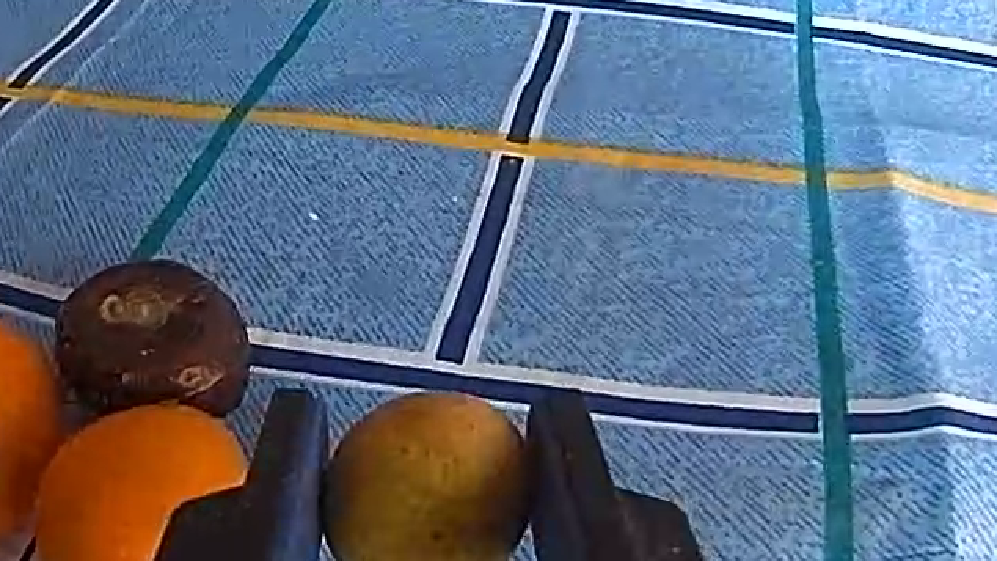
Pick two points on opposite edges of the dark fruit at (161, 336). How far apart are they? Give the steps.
Real size ≈ 3.7 cm
Edges: (55, 334), (247, 339)
Size in pixels = √((247 − 55)² + (339 − 334)²) = 192 px
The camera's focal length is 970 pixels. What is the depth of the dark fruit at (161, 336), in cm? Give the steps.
Distance from the camera = focal length × real size ÷ size in pixels = 970 × 3.7 ÷ 192 = 18.7 cm
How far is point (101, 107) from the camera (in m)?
0.271
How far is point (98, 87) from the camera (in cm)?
27.9
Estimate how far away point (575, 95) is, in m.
0.267
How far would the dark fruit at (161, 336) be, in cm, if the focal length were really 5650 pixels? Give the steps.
Distance from the camera = focal length × real size ÷ size in pixels = 5650 × 3.7 ÷ 192 = 108.9 cm
